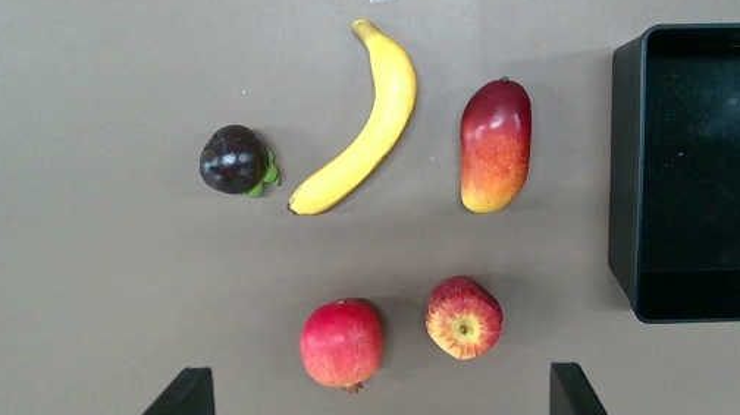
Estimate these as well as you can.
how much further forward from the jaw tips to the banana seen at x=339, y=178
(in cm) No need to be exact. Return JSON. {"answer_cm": 35}
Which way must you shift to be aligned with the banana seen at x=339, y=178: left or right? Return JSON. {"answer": "left"}
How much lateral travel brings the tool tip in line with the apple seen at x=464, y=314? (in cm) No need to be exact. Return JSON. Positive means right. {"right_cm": 5}
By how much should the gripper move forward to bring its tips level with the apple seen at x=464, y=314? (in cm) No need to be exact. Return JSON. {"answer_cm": 33}
